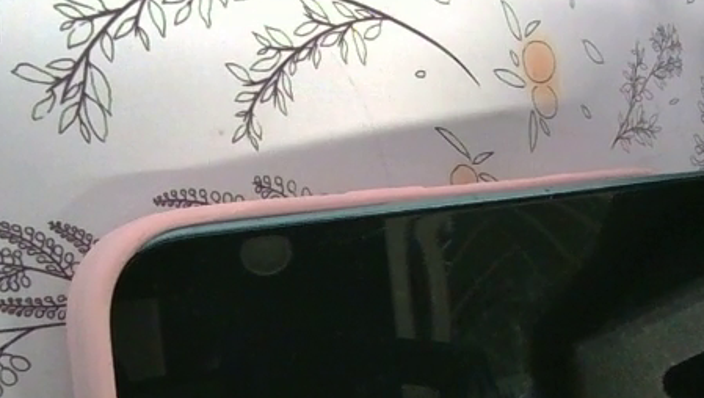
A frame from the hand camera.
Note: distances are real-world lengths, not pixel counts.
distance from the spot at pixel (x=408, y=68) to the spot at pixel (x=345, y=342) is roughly 2.5 inches
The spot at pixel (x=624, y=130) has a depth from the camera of 7.5 inches.
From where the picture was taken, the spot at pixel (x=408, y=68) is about 5.7 inches away.
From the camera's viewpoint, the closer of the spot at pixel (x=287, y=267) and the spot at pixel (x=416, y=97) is the spot at pixel (x=287, y=267).
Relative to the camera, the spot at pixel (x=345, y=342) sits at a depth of 4.3 inches.
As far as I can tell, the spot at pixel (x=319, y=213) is 4.2 inches from the camera.
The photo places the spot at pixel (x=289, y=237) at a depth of 4.1 inches.
